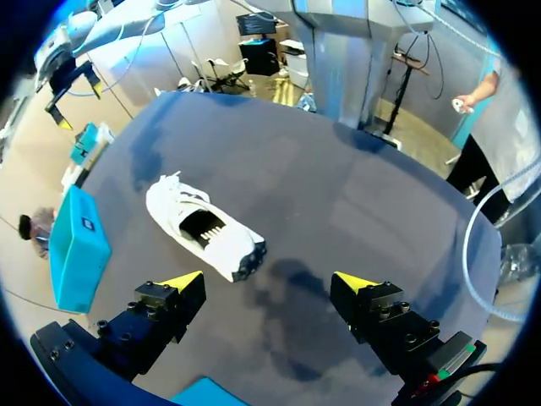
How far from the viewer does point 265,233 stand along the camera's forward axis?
312mm

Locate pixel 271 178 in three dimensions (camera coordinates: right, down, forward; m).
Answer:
(0.006, -0.059, 0.359)

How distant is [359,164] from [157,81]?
89.53 inches

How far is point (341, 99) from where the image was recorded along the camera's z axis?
0.590 m

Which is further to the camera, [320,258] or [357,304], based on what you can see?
[320,258]

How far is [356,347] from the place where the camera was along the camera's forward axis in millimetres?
199

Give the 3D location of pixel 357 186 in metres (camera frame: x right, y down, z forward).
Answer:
(0.173, -0.040, 0.320)

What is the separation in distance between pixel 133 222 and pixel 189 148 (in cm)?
26.1

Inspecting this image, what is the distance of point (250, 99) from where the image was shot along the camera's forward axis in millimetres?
503

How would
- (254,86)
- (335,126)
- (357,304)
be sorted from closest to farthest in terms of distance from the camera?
(357,304), (335,126), (254,86)

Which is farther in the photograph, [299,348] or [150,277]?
[150,277]

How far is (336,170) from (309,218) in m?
0.121

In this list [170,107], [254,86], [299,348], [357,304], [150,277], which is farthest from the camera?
[254,86]

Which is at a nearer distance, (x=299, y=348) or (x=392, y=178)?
(x=299, y=348)

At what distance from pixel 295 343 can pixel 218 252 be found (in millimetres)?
193

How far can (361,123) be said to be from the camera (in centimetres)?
71.5

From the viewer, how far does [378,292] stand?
64 millimetres

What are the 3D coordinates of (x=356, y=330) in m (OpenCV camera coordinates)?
(0.041, 0.058, 0.062)

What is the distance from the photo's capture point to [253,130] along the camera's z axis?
0.431 m

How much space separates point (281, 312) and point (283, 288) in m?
0.040

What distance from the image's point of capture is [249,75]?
2.131m

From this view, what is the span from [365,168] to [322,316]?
29.8 cm

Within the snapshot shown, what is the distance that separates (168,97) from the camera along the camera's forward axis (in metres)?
0.675
